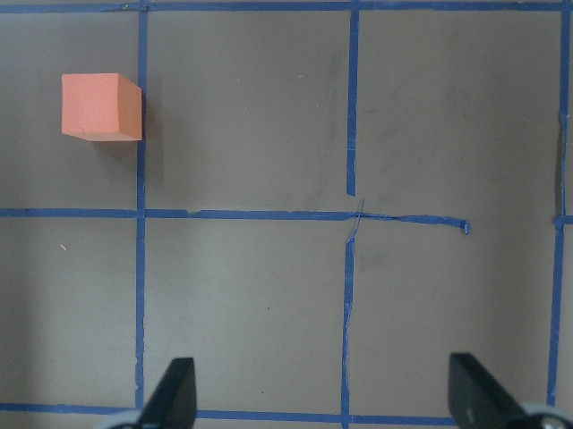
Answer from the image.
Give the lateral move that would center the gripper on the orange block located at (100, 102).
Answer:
Maybe 20.2 centimetres left.
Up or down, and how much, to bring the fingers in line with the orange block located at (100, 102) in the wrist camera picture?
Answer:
Jog 14.5 centimetres up.
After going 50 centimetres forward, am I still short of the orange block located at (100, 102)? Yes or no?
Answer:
no
